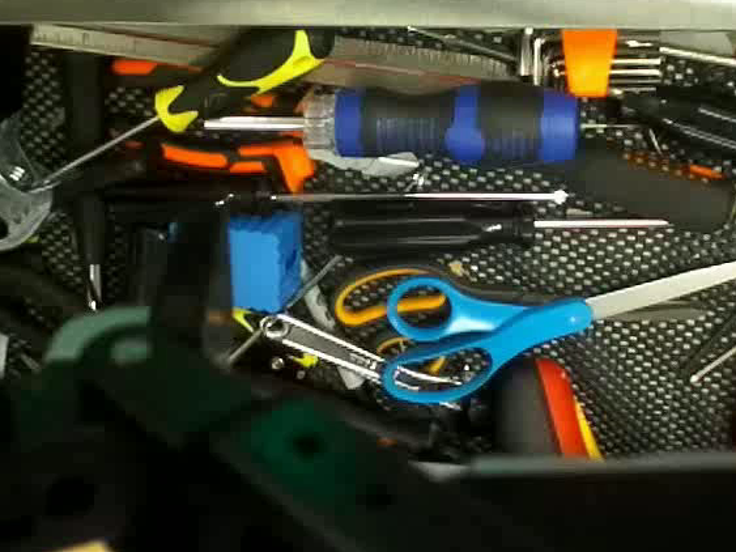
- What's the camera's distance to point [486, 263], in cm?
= 53.1
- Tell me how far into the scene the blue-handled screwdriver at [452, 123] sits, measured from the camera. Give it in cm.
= 47.6
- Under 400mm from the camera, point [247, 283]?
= no
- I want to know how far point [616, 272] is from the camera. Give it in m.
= 0.518
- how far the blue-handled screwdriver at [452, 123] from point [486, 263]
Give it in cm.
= 9.1
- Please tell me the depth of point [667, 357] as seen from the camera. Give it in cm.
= 53.7
